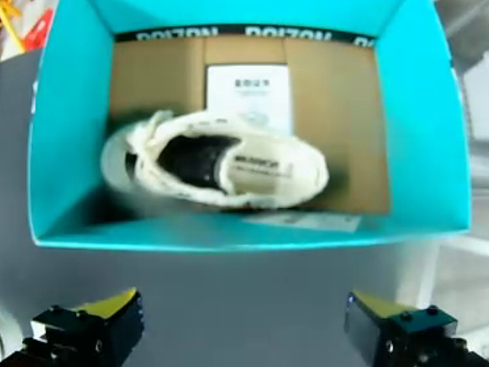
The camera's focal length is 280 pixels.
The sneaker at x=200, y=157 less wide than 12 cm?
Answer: Yes.
